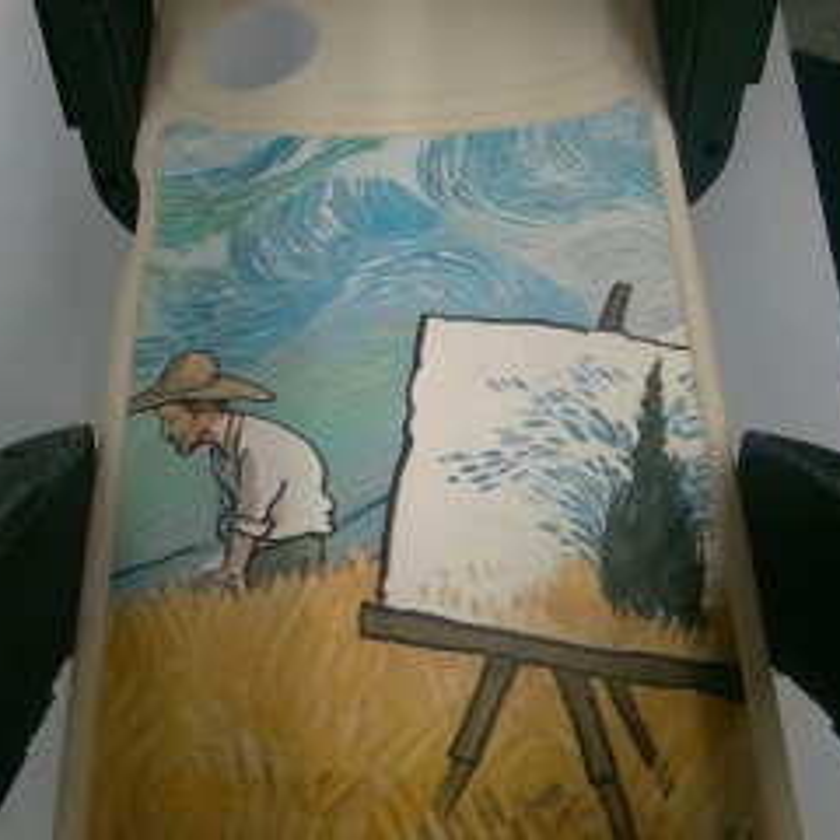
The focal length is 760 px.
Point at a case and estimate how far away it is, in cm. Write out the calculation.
Position in the image: (393, 435)
Endpoints: (106, 420), (722, 420)
Apparent size = 722 − 106 = 616 px
Physical size ≈ 6.7 cm
Depth = focal length × physical size / apparent size = 760 × 6.7 / 616 = 8.3 cm
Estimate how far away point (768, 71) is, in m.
0.248
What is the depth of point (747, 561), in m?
0.078
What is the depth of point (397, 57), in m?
0.099
